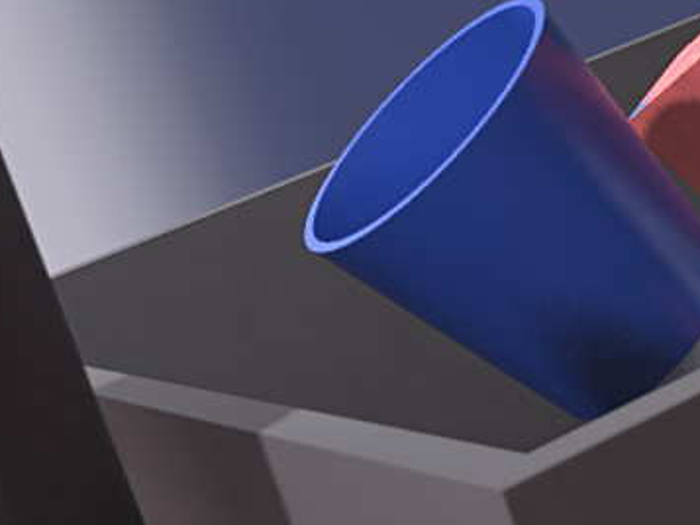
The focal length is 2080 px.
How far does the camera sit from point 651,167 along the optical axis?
53.2 centimetres

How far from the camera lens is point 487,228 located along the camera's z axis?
0.505 metres

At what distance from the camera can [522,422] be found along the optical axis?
715 millimetres

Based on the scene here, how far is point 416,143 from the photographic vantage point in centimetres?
57.8

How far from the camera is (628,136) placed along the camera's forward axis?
52.9 centimetres

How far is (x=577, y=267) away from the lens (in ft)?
1.688

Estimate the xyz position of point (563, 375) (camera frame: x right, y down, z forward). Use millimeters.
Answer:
(55, 29, 534)

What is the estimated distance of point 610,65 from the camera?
0.728 m

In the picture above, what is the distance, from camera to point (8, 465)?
0.320 m

